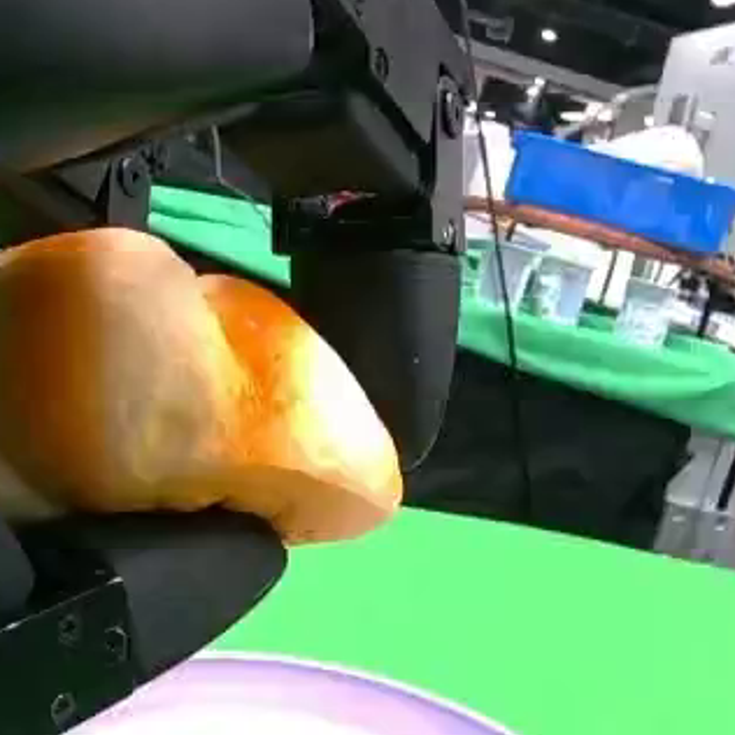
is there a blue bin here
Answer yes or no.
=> Yes
